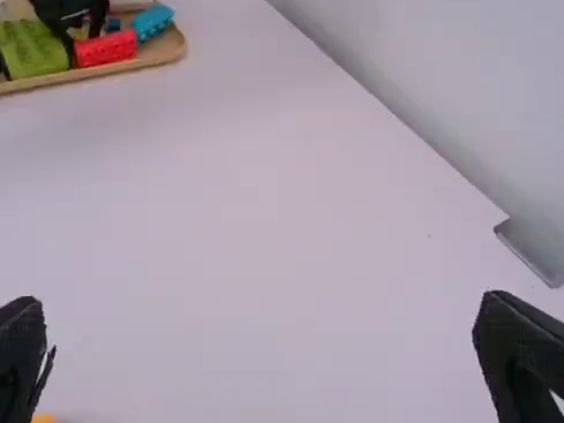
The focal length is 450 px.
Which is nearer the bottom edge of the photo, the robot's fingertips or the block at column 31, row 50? the robot's fingertips
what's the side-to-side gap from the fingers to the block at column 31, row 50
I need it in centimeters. left: 23.0 cm
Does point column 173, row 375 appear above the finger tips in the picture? no
